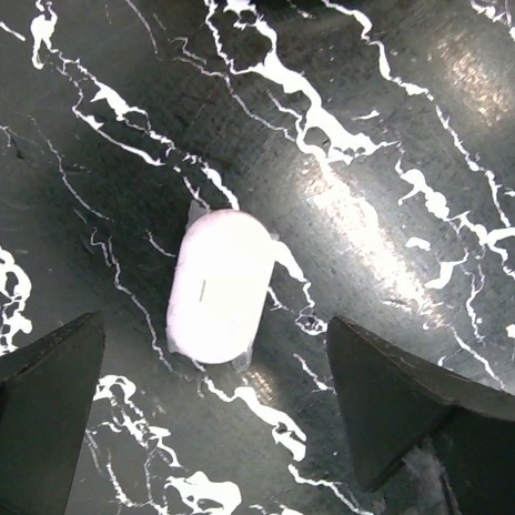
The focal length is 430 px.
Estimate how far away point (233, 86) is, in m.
0.184
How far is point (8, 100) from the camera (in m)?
0.182
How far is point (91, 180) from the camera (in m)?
0.190
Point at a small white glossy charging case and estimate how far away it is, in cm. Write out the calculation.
Position in the image: (226, 252)
Opposite edges: (202, 362), (237, 211)
Size in the image = sqrt((237 - 202)^2 + (362 - 211)^2) = 155 px
Physical size ≈ 6.6 cm
Distance = focal length * physical size / size in the image = 430 * 6.6 / 155 = 18.3 cm
